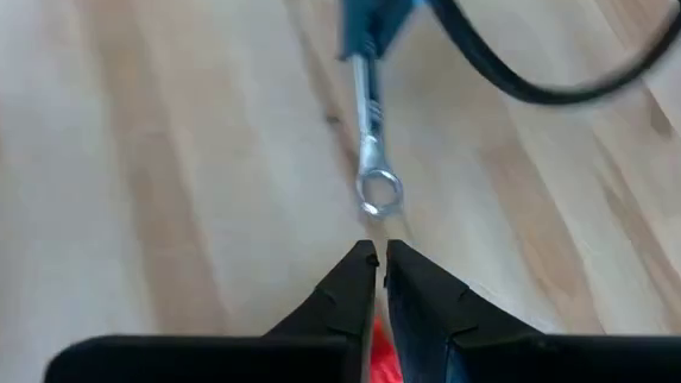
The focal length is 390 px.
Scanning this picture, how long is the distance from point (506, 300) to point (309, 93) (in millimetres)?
150

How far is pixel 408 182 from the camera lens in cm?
20.4

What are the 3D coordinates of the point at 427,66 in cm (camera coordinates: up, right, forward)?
(7.2, 5.0, 22.0)

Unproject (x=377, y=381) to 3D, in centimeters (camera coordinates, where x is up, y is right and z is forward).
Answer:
(-8.7, 1.7, 17.5)

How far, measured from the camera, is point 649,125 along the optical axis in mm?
216

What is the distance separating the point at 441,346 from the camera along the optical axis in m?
0.062

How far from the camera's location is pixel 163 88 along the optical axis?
0.697 feet

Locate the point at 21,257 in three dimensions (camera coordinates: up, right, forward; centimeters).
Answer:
(-3.2, -15.6, 19.0)

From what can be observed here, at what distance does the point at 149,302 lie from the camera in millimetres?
186

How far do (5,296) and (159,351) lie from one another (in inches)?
8.29

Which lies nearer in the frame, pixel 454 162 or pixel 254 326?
pixel 254 326

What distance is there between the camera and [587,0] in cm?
23.4

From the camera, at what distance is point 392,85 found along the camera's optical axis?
0.710 feet

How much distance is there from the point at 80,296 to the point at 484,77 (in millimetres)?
240

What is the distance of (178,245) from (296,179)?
0.220ft

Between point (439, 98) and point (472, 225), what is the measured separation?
73 millimetres

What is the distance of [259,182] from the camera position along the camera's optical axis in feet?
0.661

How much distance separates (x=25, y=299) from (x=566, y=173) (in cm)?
28.2

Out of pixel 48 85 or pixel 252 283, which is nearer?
pixel 252 283

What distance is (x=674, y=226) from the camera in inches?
7.96
